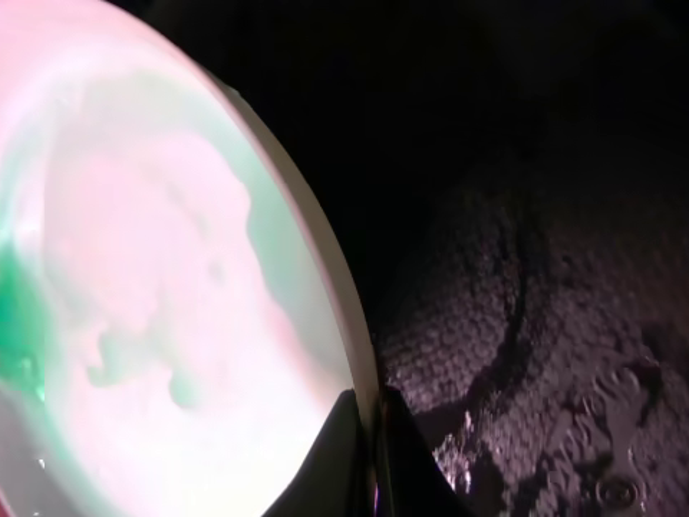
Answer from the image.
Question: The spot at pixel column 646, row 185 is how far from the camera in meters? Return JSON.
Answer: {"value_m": 0.155}

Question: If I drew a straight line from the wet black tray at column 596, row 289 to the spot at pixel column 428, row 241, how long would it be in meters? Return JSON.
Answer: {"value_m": 0.063}

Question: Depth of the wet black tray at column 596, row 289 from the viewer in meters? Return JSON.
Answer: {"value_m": 0.163}

